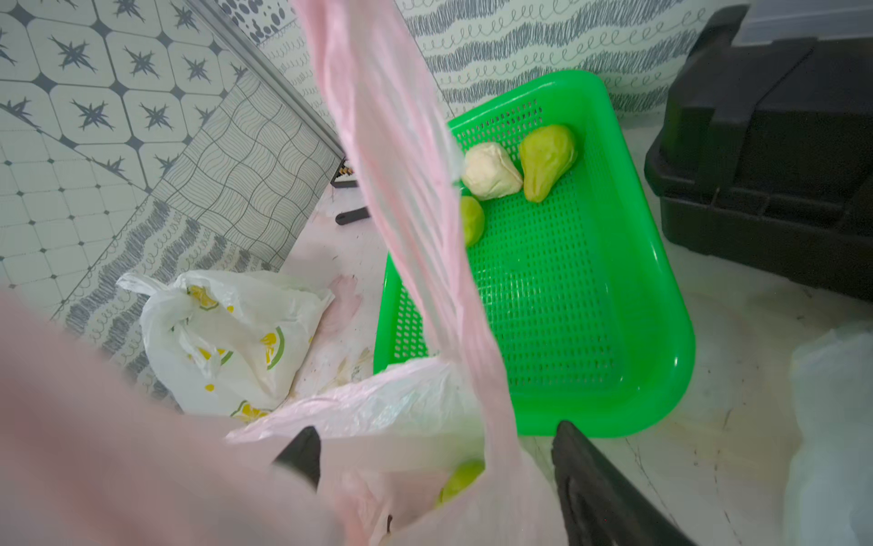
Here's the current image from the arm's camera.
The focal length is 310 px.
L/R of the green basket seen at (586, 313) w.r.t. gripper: right
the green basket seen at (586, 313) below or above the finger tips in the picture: above
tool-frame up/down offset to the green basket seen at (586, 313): 9.5 centimetres down
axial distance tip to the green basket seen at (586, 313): 20.4 centimetres
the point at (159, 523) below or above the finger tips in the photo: below
